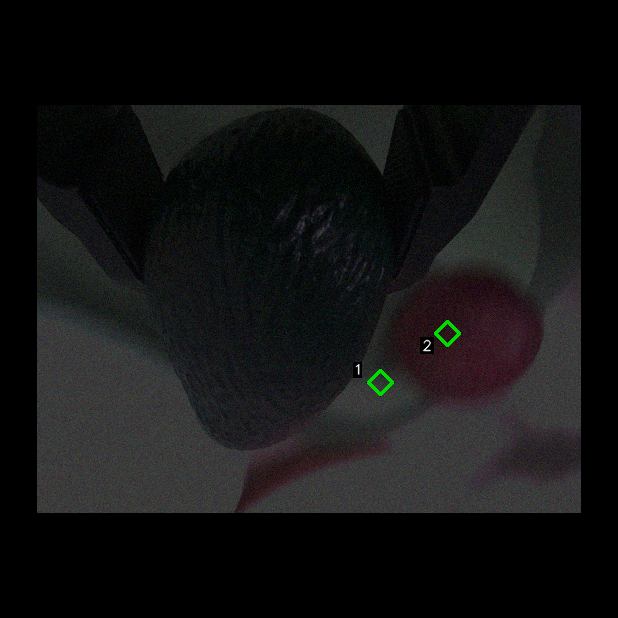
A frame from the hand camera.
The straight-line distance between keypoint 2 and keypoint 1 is 6.4 cm.
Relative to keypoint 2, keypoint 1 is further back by 5.5 cm.
